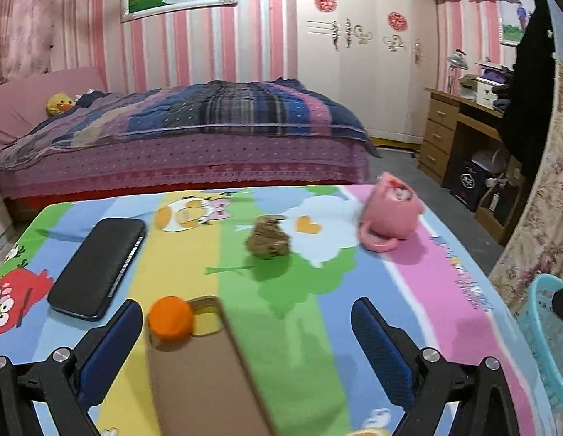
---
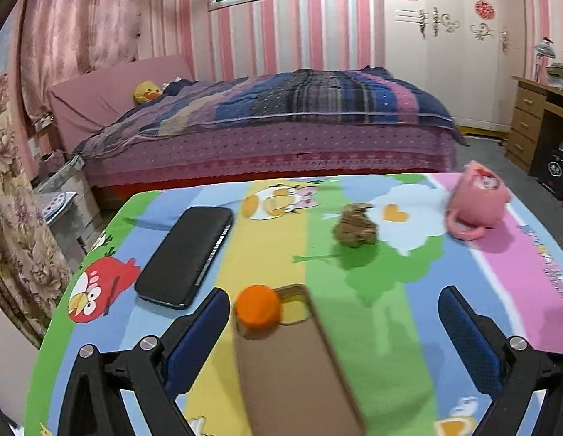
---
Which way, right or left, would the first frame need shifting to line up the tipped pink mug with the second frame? right
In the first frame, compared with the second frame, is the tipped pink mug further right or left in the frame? left
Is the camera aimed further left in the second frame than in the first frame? yes
